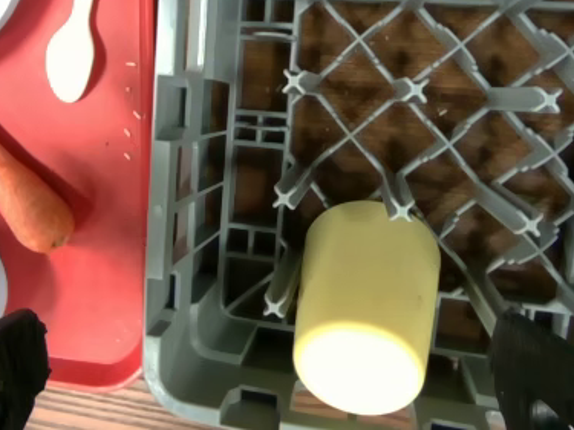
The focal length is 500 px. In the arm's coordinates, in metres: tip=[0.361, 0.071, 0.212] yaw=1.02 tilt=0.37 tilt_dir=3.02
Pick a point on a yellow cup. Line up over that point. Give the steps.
Yellow cup: at (371, 262)
Going straight down, the gripper lands at: (324, 176)
Offset right in the image ~ 0.026 m
Offset up in the image ~ -0.027 m
Image right, in the arm's axes = (cos(yaw), sin(yaw)) = (cos(1.02), sin(1.02)) = (0.523, 0.852)
Image up, in the arm's axes = (-sin(yaw), cos(yaw)) = (-0.852, 0.523)
Move = offset right * image right + offset up * image up = 0.026 * (0.523, 0.852) + (-0.027) * (-0.852, 0.523) = (0.037, 0.008) m
New position = tip + move = (0.361, 0.071) + (0.037, 0.008) = (0.398, 0.079) m
Distance to move = sqrt(0.037**2 + 0.008**2) = 0.038 m
Lined up to begin with (within 0.02 m)? 0.038 >= 0.02, so no
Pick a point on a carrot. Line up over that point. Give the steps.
Carrot: at (34, 210)
Going straight down, the gripper lands at: (324, 176)
Offset right in the image ~ -0.185 m
Offset up in the image ~ -0.025 m
Image right, in the arm's axes = (cos(yaw), sin(yaw)) = (cos(1.02), sin(1.02)) = (0.523, 0.852)
Image up, in the arm's axes = (-sin(yaw), cos(yaw)) = (-0.852, 0.523)
Move = offset right * image right + offset up * image up = -0.185 * (0.523, 0.852) + (-0.025) * (-0.852, 0.523) = (-0.075, -0.171) m
New position = tip + move = (0.361, 0.071) + (-0.075, -0.171) = (0.286, -0.100) m
Distance to move = sqrt((-0.075)**2 + (-0.171)**2) = 0.187 m
Lined up to begin with (within 0.02 m)? 0.187 >= 0.02, so no
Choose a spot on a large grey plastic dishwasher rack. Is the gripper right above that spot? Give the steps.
Large grey plastic dishwasher rack: at (231, 346)
Going straight down, the gripper lands at: (324, 176)
Offset right in the image ~ -0.049 m
Offset up in the image ~ -0.096 m
Image right, in the arm's axes = (cos(yaw), sin(yaw)) = (cos(1.02), sin(1.02)) = (0.523, 0.852)
Image up, in the arm's axes = (-sin(yaw), cos(yaw)) = (-0.852, 0.523)
Move = offset right * image right + offset up * image up = -0.049 * (0.523, 0.852) + (-0.096) * (-0.852, 0.523) = (0.056, -0.092) m
New position = tip + move = (0.361, 0.071) + (0.056, -0.092) = (0.417, -0.021) m
Distance to move = sqrt(0.056**2 + (-0.092)**2) = 0.108 m
Lined up (within 0.02 m)? 0.108 >= 0.02, so no
